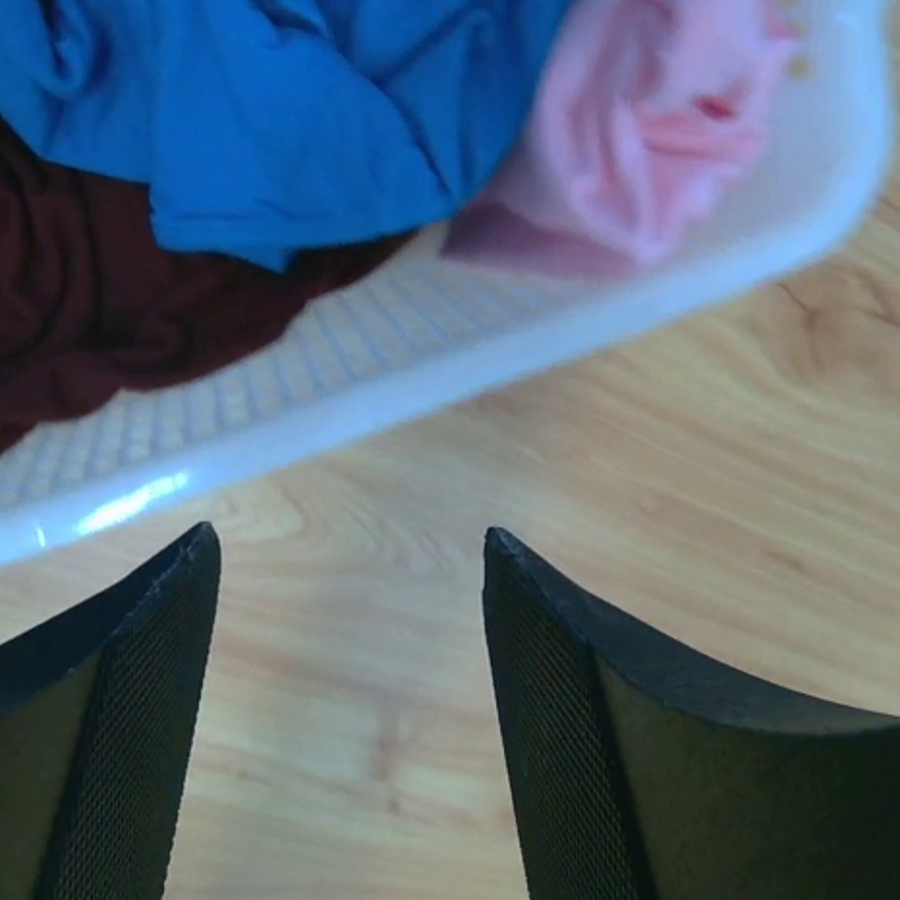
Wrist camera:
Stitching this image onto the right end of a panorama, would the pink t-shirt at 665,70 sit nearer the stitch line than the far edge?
no
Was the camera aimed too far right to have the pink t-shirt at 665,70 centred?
no
